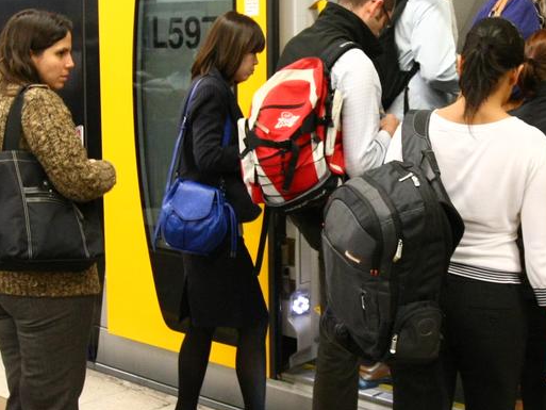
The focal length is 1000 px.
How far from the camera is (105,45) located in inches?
197

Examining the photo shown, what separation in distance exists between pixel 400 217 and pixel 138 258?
2665 mm

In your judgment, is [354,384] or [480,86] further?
[354,384]

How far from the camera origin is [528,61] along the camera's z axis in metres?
3.01

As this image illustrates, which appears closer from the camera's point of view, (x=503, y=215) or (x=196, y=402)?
(x=503, y=215)

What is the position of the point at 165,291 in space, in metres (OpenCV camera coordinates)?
(-0.51, 0.41, 4.88)

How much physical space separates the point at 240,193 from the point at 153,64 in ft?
4.20

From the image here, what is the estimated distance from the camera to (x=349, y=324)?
2.61 metres

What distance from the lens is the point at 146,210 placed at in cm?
491

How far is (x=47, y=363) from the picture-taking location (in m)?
3.19

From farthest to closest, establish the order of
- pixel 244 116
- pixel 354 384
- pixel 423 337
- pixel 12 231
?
1. pixel 244 116
2. pixel 354 384
3. pixel 12 231
4. pixel 423 337

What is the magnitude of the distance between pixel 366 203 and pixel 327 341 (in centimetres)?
119

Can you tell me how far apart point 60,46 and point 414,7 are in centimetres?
155

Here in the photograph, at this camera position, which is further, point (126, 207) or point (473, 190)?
point (126, 207)

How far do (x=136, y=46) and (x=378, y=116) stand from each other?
5.68 feet

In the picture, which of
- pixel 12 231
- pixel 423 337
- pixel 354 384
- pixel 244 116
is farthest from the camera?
pixel 244 116

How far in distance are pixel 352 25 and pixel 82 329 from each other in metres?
1.40

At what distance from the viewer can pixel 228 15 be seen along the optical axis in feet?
12.4

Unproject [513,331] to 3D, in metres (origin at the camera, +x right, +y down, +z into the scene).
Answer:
(0.66, 0.35, 2.71)

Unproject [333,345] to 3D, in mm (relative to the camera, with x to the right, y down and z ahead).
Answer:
(221, 506, 3636)

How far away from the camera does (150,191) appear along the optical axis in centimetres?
491

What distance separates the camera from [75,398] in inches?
130

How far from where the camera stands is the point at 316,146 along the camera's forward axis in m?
3.48
